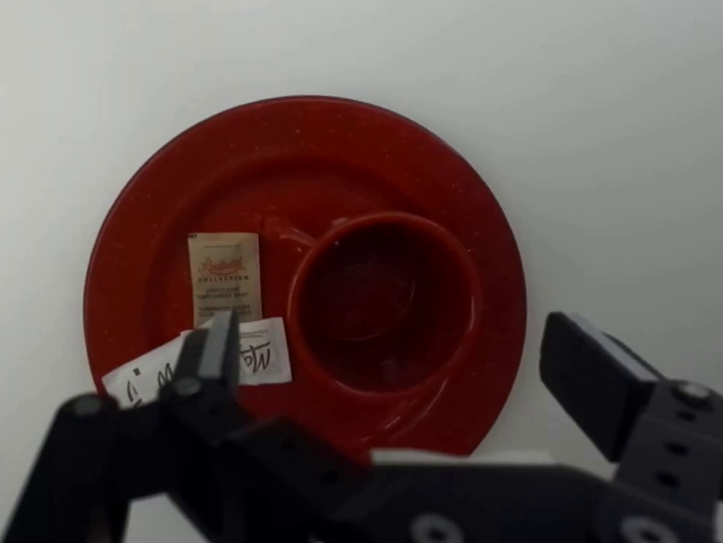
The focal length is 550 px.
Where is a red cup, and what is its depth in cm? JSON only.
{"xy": [385, 287], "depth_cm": 34.0}
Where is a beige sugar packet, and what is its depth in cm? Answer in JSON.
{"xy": [224, 251], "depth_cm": 33.5}
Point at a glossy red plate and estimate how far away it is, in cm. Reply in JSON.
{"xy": [304, 161], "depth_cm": 32.1}
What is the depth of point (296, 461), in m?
0.088
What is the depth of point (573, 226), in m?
0.342
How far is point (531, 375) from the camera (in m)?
0.355
